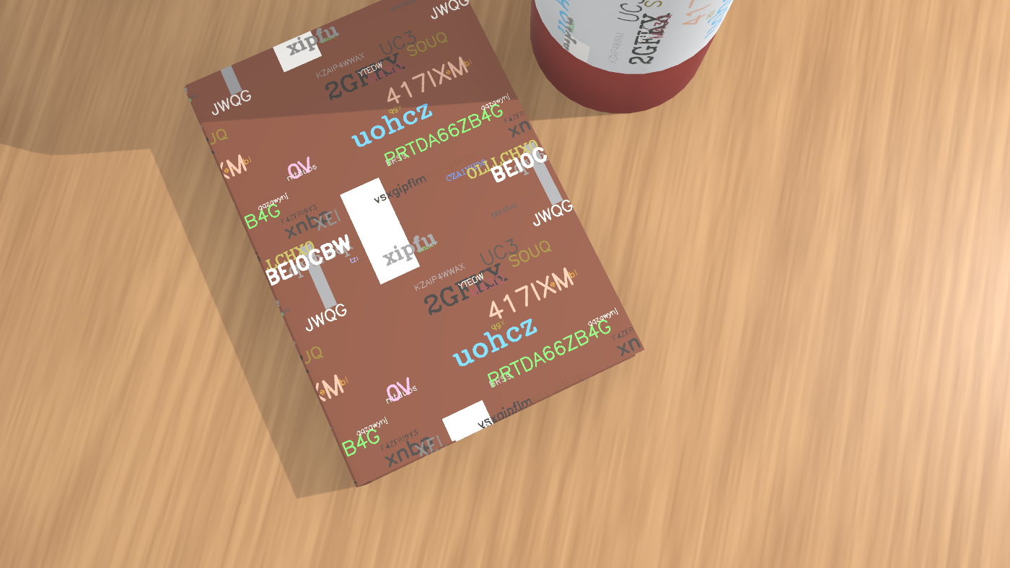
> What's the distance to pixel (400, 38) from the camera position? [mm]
345
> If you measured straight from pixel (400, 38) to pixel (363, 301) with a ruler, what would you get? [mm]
107
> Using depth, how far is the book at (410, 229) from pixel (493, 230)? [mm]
32
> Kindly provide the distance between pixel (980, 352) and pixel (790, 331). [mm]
76
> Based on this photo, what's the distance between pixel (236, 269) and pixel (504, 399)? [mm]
124
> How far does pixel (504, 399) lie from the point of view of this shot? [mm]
319
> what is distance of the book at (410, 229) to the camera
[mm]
331
